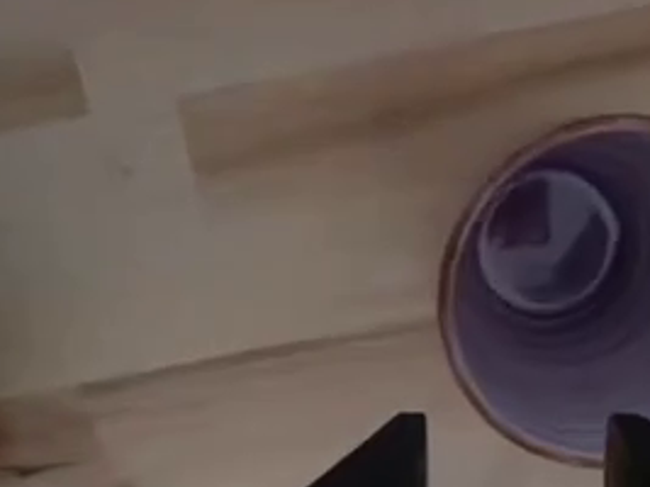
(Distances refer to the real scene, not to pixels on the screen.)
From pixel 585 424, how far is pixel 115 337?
18.0cm

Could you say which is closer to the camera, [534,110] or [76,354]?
[534,110]

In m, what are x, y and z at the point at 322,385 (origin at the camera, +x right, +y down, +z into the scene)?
(0.000, 0.054, 0.297)

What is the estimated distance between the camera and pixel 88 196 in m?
0.296

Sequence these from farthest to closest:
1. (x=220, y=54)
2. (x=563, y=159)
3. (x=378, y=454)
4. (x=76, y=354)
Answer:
1. (x=76, y=354)
2. (x=220, y=54)
3. (x=563, y=159)
4. (x=378, y=454)

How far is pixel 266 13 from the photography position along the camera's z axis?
0.279 metres

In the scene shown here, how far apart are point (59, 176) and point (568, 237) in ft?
0.592

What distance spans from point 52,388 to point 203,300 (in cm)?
6.7

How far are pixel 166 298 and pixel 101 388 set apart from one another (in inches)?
1.72

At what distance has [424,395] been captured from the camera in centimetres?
29.4

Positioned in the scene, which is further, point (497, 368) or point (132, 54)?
point (132, 54)

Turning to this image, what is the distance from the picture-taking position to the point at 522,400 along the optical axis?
0.201 metres

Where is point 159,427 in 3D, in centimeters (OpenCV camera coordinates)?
(-6.2, 7.0, 30.7)

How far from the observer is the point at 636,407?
198 mm

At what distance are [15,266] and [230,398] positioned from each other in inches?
3.50

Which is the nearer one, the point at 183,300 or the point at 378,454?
the point at 378,454

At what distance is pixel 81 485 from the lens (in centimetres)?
31.4

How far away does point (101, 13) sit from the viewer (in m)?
0.285

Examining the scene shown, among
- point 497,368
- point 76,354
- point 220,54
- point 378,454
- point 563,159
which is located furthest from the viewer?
point 76,354

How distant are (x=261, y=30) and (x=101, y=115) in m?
0.063

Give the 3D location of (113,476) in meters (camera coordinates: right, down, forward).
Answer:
(-0.080, 0.090, 0.312)

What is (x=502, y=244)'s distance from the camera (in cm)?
27.9

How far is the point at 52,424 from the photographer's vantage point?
31.1 centimetres
